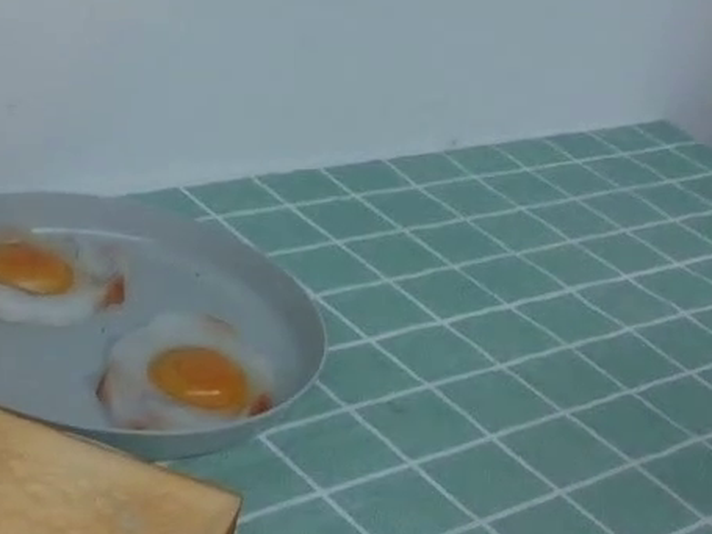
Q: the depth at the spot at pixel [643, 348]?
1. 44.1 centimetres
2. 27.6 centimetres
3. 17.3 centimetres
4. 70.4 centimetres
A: 4
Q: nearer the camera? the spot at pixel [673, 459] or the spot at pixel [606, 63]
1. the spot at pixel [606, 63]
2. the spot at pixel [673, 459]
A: 2
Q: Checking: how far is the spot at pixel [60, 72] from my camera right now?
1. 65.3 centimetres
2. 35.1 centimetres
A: 1
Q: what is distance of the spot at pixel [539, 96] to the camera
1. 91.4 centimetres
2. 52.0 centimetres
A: 1
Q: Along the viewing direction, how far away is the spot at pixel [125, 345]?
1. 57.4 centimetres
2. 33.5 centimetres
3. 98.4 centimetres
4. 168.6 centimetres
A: 1
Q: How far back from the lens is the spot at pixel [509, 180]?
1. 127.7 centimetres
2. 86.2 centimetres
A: 2
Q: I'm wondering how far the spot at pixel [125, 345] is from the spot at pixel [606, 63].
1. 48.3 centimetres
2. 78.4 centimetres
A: 1
